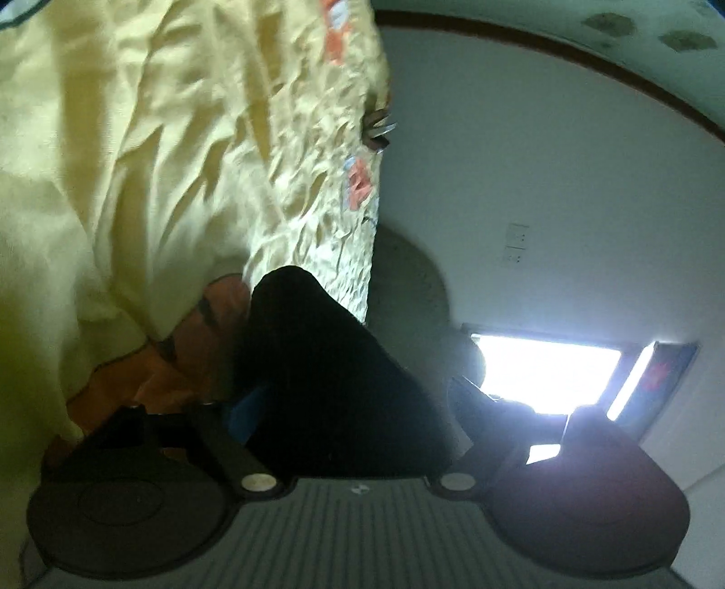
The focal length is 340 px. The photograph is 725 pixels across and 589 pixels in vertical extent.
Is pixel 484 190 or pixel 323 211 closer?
pixel 323 211

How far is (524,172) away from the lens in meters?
1.04

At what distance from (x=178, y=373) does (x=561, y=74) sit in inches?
53.36

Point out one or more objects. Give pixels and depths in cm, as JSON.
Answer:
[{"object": "shared bed", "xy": [190, 150], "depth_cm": 10.6}]

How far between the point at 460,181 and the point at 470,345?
2.225ft

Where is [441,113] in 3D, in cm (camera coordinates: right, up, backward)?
(27.8, 63.4, -99.2)

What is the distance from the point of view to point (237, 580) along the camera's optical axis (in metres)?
0.04

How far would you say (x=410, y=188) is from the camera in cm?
112.6

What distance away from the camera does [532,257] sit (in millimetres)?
1179

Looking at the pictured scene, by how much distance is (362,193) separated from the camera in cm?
55.1

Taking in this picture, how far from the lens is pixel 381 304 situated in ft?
4.36

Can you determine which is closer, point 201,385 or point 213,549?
point 213,549

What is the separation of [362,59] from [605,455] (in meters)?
0.43

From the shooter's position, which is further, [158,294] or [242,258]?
[242,258]

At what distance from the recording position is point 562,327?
4.227 ft

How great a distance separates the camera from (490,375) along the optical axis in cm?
149.9

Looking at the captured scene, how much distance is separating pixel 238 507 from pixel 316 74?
269mm

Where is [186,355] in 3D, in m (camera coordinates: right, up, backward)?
(-0.074, -0.023, -0.132)
